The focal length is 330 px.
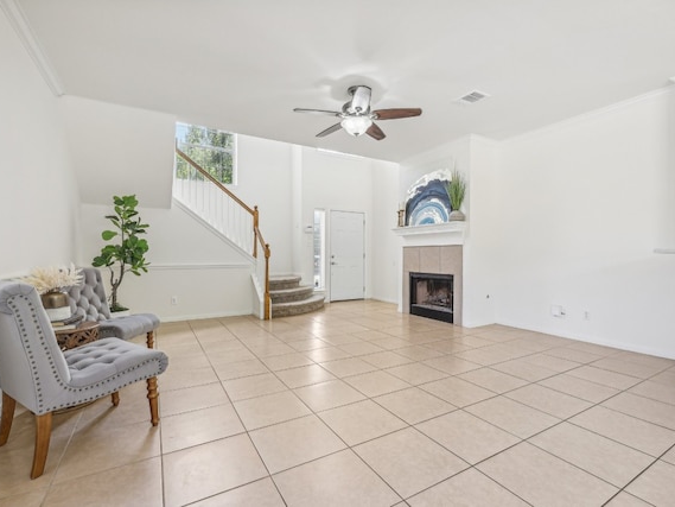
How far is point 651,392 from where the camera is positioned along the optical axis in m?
2.71

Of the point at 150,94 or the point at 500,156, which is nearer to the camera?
the point at 150,94

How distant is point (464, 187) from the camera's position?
5142mm

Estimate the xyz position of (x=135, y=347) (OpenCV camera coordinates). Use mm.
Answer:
(-1413, 657, 2327)

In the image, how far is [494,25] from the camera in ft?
8.41

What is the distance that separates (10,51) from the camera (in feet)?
8.27

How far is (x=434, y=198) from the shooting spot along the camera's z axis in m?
5.67

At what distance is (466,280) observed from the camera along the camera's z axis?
513 cm

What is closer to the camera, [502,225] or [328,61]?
[328,61]

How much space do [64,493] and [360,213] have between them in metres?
7.11

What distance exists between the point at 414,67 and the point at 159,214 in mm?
4584

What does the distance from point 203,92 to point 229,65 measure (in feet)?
2.24

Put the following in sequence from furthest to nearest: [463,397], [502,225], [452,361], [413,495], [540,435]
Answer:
[502,225] → [452,361] → [463,397] → [540,435] → [413,495]

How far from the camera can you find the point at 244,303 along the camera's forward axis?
242 inches

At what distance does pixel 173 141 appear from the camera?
4.71 m

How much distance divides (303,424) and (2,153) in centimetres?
292

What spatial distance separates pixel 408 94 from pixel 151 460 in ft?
12.9

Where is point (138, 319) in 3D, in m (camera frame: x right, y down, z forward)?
(-2.08, 0.69, 3.47)

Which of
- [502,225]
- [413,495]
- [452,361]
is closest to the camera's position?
[413,495]

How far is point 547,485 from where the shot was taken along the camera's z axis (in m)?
1.64

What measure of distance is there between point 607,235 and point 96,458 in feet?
17.5

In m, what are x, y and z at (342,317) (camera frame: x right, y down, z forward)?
(0.09, 1.15, 5.92)

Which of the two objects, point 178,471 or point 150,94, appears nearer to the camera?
point 178,471
